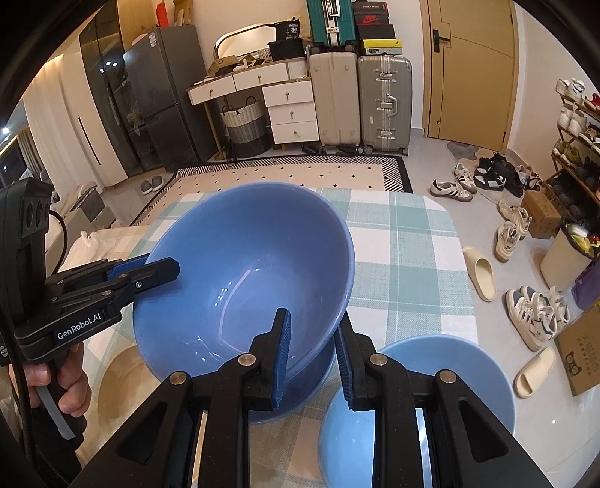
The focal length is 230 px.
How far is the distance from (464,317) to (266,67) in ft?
5.81

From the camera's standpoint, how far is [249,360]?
0.08 meters

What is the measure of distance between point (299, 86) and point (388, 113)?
25.93 inches

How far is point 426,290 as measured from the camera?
314 mm

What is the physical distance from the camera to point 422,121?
172.8cm

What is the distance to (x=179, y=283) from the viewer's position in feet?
0.63

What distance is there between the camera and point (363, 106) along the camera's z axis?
4.398 feet

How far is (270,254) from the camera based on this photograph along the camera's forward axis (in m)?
0.22

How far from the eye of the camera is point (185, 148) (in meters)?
1.76

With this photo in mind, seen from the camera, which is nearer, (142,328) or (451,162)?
(142,328)

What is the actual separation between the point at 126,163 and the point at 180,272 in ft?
10.53

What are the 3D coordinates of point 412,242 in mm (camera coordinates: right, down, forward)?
(179, -29, 377)

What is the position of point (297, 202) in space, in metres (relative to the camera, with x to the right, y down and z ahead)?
(-0.010, -0.046, 0.187)

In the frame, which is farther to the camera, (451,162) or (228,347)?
(451,162)

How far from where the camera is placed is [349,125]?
148.7 centimetres

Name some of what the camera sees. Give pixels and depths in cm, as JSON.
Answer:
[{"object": "pale blue plate", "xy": [469, 375], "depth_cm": 16.8}]

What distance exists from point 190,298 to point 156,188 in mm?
2247

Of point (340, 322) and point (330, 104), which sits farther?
point (330, 104)
